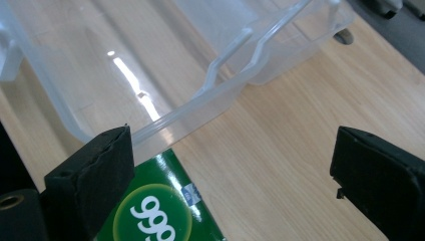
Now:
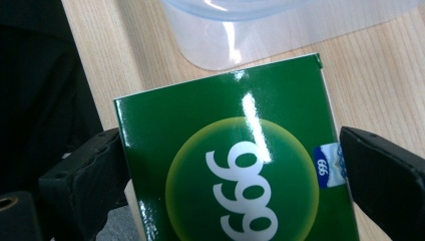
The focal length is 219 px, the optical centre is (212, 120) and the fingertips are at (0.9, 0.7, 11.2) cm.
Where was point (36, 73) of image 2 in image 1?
out of view
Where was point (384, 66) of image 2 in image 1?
[233, 134]
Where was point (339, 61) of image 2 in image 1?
[208, 138]
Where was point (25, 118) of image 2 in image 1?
out of view
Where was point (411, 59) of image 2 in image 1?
[246, 128]
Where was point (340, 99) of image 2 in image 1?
[215, 158]
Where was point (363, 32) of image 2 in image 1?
[215, 120]
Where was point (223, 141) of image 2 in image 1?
[137, 200]
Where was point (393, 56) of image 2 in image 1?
[236, 127]
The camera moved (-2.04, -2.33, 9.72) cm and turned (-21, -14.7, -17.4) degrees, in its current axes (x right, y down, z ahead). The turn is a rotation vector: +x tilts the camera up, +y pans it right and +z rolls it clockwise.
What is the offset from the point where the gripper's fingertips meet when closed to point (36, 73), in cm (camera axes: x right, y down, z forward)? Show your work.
In image 1: out of view, so can't triangulate
Estimated depth ≈ 18.9 cm
Right of the camera = (x - centre x) · depth / focal length = (36 - 212) · 18.9 / 219 = -15.2 cm
Down from the camera = (y - centre y) · depth / focal length = (73 - 120) · 18.9 / 219 = -4.1 cm
Offset = (right, down, depth) - fingertips = (-15.2, -4.1, 18.9) - (0.9, 0.7, 11.2) = (-16.1, -4.8, 7.7) cm
Between the fingers? no
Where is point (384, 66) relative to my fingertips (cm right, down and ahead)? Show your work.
In image 1: (233, 134)
Lens distortion: small
Corrected for the turn = (233, 134) rotated by (21, 14.7, 17.4) degrees = (302, 67)
Disparity in x = 302 - 384 = -82 px
Pixels from centre = 302 - 212 = 90 px
Depth = (focal length · move right - pixels from centre · move ahead) / disparity = (219 · (-2.04) - 90 · 9.72) / (-82) = (-446.76 - 874.8) / (-82) = -1321.56 / (-82) = 16.1 cm
Right of the camera ≈ 12.8 cm
Down from the camera ≈ -4.0 cm
Offset = (right, down, depth) - fingertips = (12.8, -4.0, 16.1) - (0.9, 0.7, 11.2) = (11.9, -4.7, 4.9) cm
Between the fingers? no
